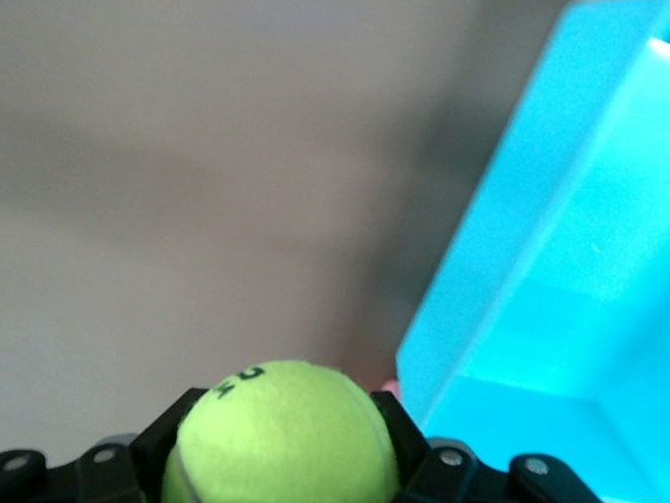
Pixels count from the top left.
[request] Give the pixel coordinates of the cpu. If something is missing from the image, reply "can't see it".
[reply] can't see it
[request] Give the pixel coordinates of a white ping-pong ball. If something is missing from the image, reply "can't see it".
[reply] can't see it
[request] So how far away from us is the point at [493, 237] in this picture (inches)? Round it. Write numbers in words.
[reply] twelve inches
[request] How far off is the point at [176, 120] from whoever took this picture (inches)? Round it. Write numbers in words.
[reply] eleven inches
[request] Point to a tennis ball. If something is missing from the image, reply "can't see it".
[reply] [285, 446]
